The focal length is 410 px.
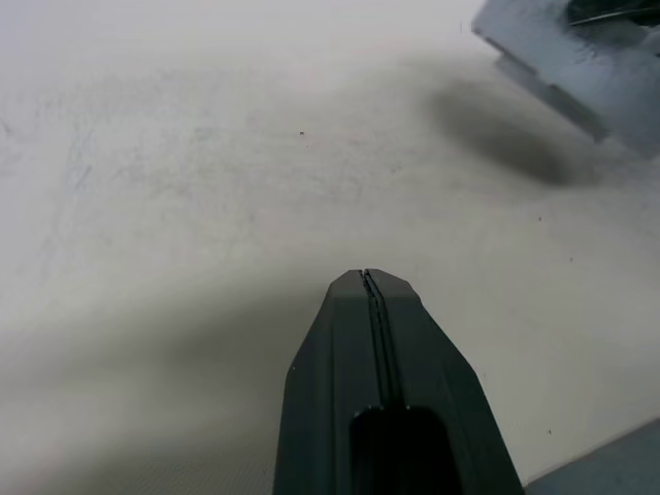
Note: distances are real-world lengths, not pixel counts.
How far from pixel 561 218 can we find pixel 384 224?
2.65 inches

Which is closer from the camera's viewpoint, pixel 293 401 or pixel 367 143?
pixel 293 401

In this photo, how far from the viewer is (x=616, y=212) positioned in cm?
16.1

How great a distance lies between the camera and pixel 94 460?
83 millimetres

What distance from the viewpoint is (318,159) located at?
0.15 metres

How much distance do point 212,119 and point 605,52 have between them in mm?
133

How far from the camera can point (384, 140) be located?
0.16 metres

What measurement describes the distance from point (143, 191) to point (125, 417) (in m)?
0.07

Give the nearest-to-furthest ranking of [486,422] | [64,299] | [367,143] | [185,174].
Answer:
[486,422]
[64,299]
[185,174]
[367,143]

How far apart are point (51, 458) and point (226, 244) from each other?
0.07 metres

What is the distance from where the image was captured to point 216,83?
6.63 inches

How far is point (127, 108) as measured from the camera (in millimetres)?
151

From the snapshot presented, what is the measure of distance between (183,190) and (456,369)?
3.96 inches

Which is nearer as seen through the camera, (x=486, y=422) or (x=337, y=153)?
(x=486, y=422)

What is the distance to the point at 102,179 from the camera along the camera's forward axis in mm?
129

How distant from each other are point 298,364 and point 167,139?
0.11m

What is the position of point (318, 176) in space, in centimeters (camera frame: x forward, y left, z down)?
(14.2, 0.4, -2.5)

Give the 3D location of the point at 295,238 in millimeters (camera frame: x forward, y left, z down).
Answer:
(138, 11, -3)

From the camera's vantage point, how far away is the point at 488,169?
0.16m

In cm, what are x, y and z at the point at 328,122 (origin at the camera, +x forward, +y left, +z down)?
(16.3, 0.0, -5.1)

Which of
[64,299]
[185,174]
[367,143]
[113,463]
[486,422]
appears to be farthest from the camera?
[367,143]

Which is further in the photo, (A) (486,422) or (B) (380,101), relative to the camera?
(B) (380,101)

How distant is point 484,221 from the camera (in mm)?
142
